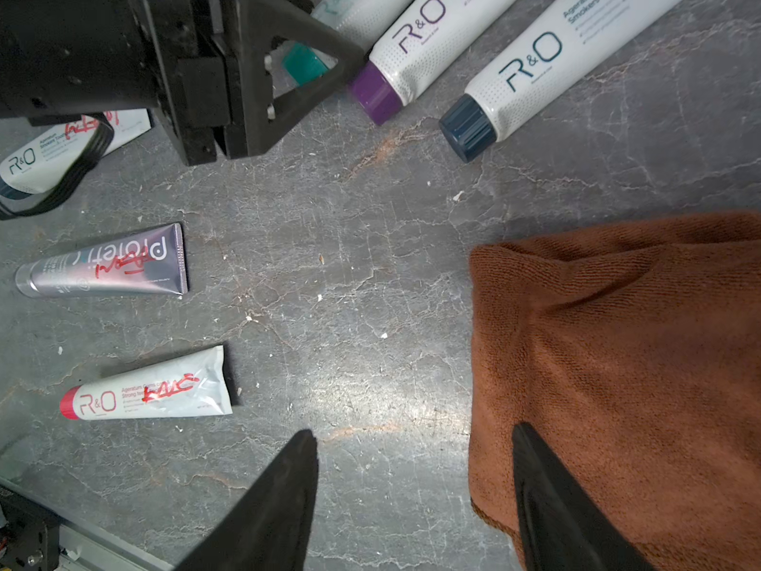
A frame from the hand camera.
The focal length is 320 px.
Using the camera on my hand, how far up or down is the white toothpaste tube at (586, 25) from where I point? 11.8 centimeters up
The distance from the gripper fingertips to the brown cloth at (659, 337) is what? 12.4 centimeters
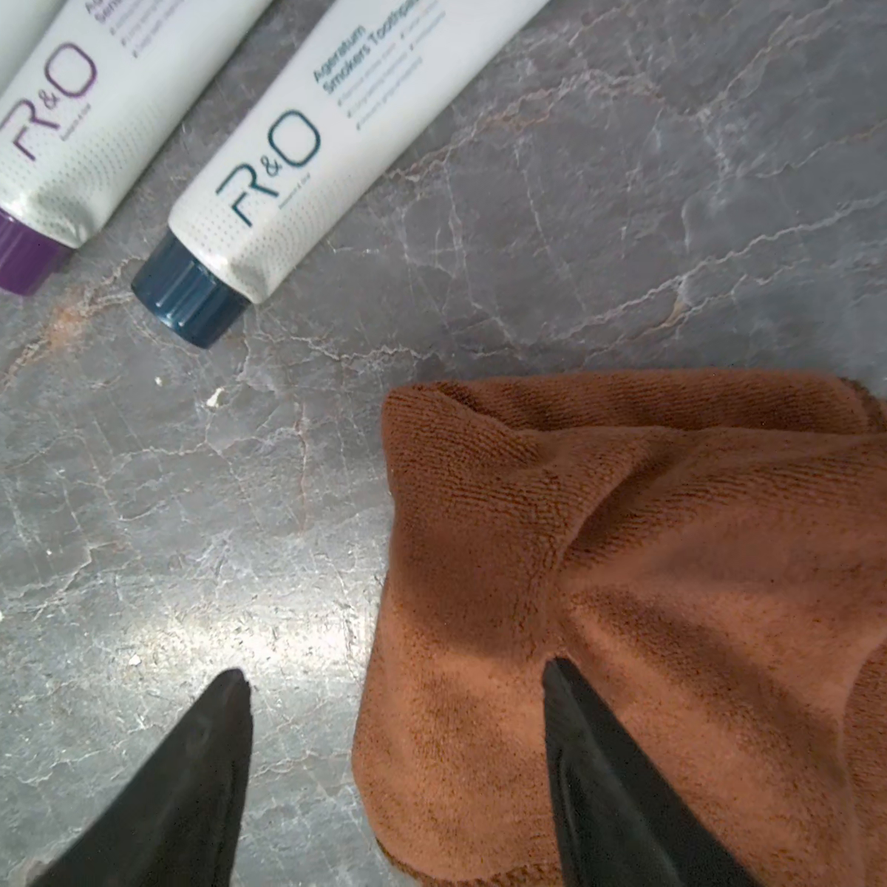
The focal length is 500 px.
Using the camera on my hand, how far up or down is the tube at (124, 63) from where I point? 11.1 centimeters up
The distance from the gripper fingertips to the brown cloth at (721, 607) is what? 8.9 centimeters
